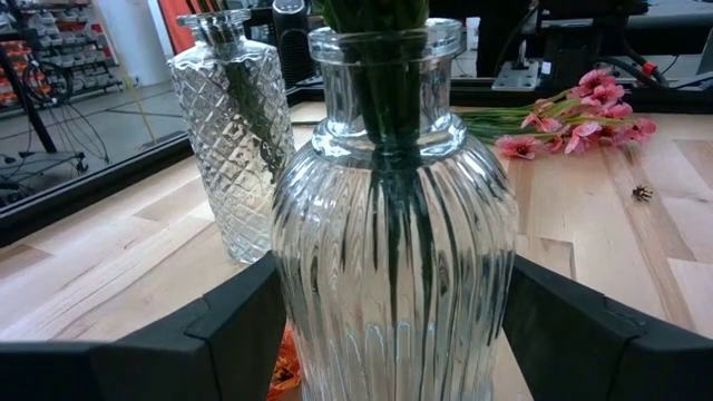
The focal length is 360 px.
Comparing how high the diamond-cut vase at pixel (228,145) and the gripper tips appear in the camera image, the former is higher.
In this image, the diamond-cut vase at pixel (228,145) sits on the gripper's left.
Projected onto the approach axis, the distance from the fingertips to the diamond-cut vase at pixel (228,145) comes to 3.4 inches.
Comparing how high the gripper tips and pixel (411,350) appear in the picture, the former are higher.
